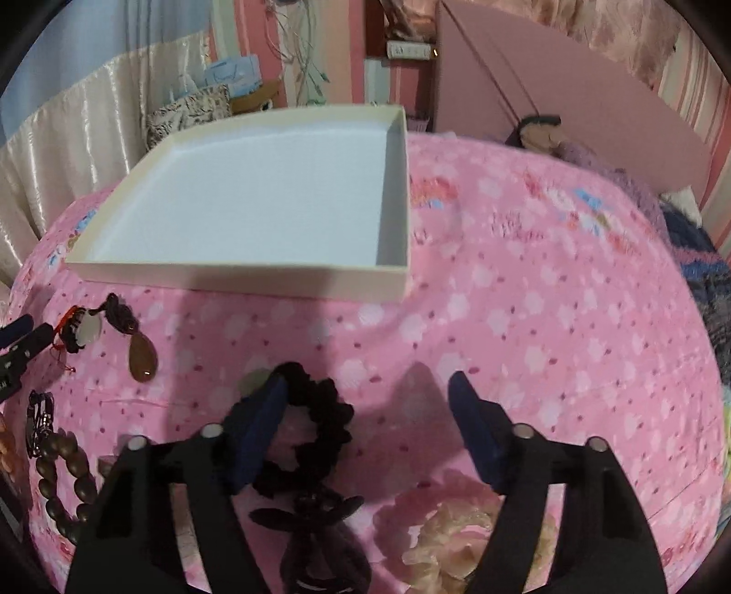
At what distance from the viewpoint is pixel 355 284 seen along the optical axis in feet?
0.498

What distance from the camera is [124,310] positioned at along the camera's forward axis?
15.5cm

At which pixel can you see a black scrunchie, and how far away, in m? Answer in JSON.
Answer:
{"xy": [320, 429], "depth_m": 0.119}

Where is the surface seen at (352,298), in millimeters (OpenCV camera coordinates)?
(-8, -1, 164)

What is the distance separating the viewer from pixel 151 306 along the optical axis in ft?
0.553

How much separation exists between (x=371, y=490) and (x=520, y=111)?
109.3 centimetres

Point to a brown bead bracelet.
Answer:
[64, 479]

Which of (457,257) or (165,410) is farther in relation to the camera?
(457,257)

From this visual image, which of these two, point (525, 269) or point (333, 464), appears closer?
point (333, 464)

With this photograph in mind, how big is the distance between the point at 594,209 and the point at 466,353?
9.78 inches

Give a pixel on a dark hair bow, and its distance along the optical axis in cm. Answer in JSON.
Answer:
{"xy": [315, 507], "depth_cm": 9.9}

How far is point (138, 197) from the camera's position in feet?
0.822

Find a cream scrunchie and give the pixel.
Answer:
(457, 534)

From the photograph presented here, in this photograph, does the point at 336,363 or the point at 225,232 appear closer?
the point at 336,363

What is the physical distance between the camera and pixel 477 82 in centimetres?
65.3

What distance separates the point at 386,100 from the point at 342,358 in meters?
1.043

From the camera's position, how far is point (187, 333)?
0.516 feet

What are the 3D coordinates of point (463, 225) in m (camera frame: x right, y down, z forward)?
(0.073, -0.056, 0.198)

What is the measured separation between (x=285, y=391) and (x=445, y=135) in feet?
3.022

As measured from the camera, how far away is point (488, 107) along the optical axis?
0.714 meters

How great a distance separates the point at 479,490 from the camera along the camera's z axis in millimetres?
107
